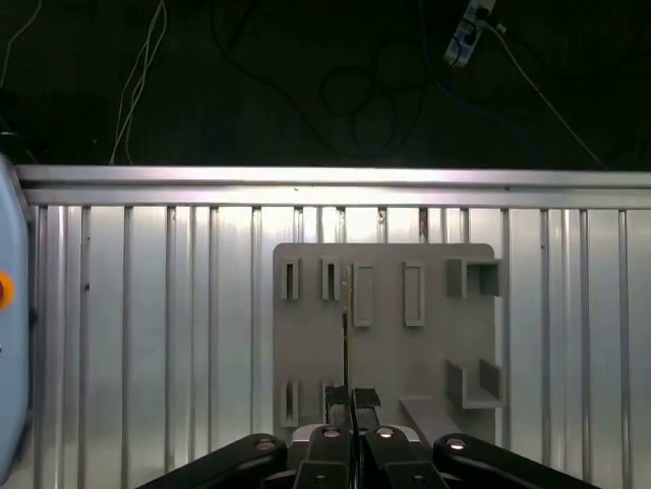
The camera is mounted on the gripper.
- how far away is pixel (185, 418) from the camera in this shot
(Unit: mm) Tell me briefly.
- Roughly 372 millimetres from the viewpoint.
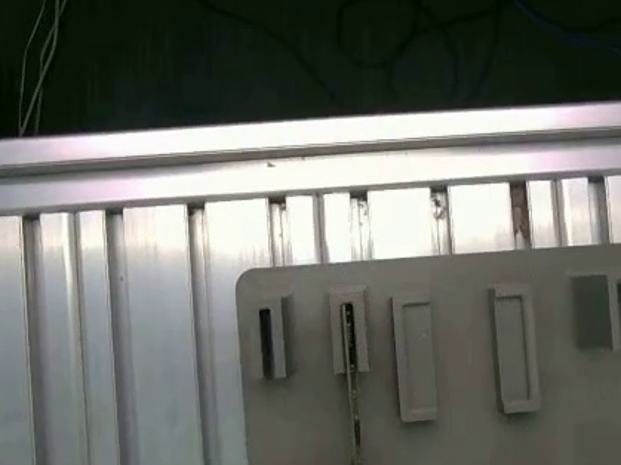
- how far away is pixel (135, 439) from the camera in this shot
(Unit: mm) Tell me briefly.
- Roughly 283 millimetres from the viewpoint.
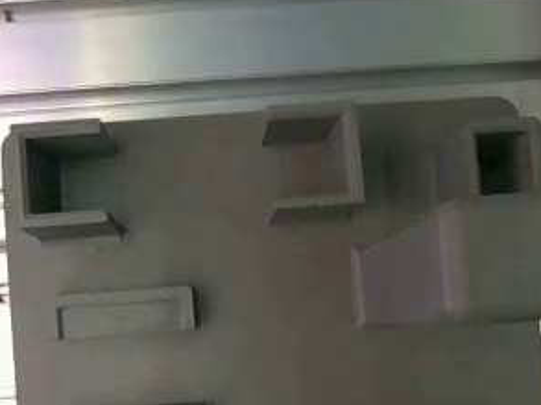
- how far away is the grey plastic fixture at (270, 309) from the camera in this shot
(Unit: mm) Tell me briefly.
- Roughly 299 millimetres from the viewpoint.
